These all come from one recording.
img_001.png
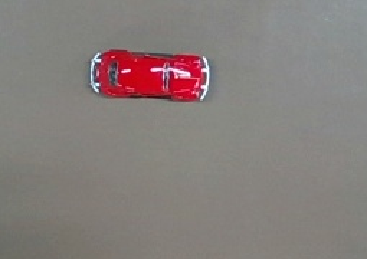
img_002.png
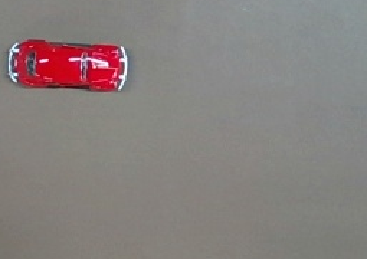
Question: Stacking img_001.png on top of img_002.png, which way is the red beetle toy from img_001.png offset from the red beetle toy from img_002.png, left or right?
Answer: Right.

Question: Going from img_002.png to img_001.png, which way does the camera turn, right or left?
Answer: Left.

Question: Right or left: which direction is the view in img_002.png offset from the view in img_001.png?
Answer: Right.

